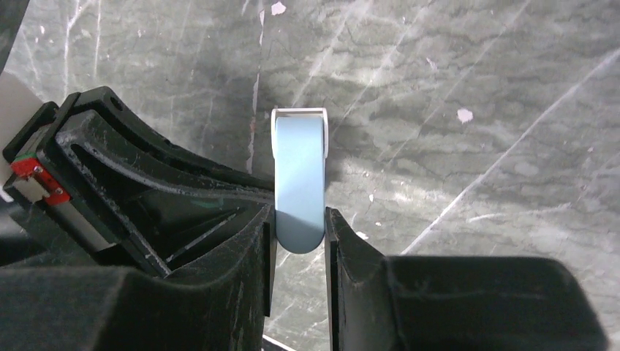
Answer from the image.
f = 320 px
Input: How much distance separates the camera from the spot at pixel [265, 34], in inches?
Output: It's 7.0 in away.
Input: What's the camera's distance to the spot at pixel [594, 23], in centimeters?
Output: Approximately 12.6 cm.
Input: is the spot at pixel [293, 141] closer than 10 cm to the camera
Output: No.
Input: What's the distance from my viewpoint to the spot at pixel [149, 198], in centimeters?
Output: Looks like 14.7 cm.
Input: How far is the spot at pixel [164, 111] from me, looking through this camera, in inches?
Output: Maybe 9.0 in.
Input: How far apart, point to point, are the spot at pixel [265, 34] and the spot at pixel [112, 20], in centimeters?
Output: The distance is about 11.9 cm.
